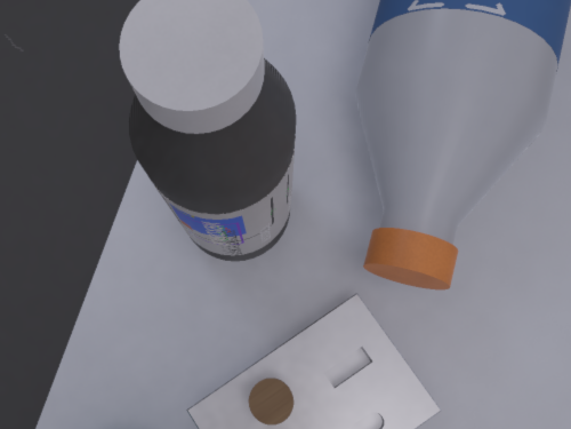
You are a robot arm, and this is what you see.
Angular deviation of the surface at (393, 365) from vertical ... 90°
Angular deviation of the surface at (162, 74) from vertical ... 90°
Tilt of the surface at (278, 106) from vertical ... 19°
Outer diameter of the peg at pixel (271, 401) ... 0.016 metres
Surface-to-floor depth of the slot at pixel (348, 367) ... 0.007 metres
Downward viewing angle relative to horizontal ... 77°
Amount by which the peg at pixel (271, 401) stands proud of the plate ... 0.011 metres
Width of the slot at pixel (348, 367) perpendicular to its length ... 0.007 metres
